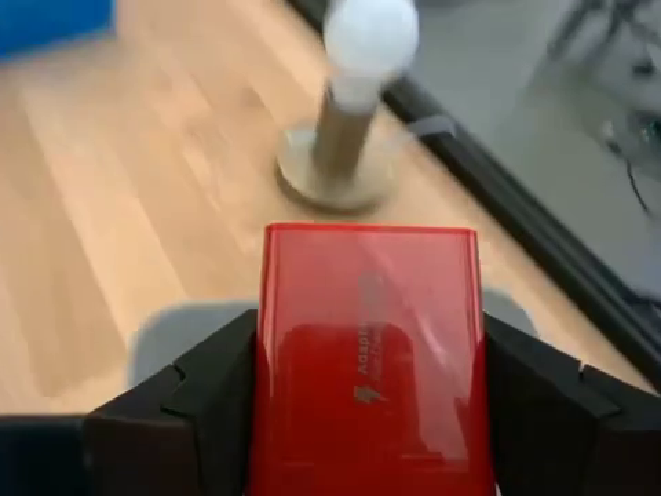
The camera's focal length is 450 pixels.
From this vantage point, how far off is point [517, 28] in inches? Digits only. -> 92.0
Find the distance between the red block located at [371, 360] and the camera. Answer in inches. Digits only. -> 3.2
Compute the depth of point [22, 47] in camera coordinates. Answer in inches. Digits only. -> 15.4
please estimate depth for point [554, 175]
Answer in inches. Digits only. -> 66.6
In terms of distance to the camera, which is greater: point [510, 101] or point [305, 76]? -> point [510, 101]
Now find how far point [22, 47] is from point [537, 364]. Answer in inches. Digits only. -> 19.2
